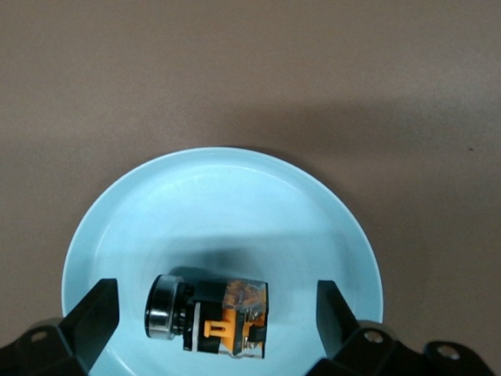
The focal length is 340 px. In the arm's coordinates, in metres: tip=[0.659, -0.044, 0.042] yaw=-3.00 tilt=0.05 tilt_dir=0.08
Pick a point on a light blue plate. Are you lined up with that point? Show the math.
Light blue plate: at (218, 193)
Going straight down, the gripper lands at: (225, 265)
Error right in the image ~ -0.003 m
Error up in the image ~ 0.046 m
Image right, in the arm's axes = (cos(yaw), sin(yaw)) = (cos(-3.00), sin(-3.00)) = (-0.990, -0.141)
Image up, in the arm's axes = (-sin(yaw), cos(yaw)) = (0.141, -0.990)
Move = error right * image right + error up * image up = -0.003 * (-0.990, -0.141) + 0.046 * (0.141, -0.990) = (0.009, -0.045) m
New position = tip + move = (0.659, -0.044) + (0.009, -0.045) = (0.668, -0.089) m
Length of the move = sqrt(0.009**2 + (-0.045)**2) = 0.046 m
Lined up (within 0.02 m)? 0.046 >= 0.02, so no
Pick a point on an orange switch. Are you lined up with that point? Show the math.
Orange switch: at (210, 318)
Going straight down, the gripper lands at: (225, 265)
Error right in the image ~ -0.006 m
Error up in the image ~ -0.017 m
Image right, in the arm's axes = (cos(yaw), sin(yaw)) = (cos(-3.00), sin(-3.00)) = (-0.990, -0.141)
Image up, in the arm's axes = (-sin(yaw), cos(yaw)) = (0.141, -0.990)
Move = error right * image right + error up * image up = -0.006 * (-0.990, -0.141) + (-0.017) * (0.141, -0.990) = (0.004, 0.018) m
New position = tip + move = (0.659, -0.044) + (0.004, 0.018) = (0.663, -0.026) m
Length of the move = sqrt(0.004**2 + 0.018**2) = 0.018 m
Lined up (within 0.02 m)? 0.018 < 0.02, so yes
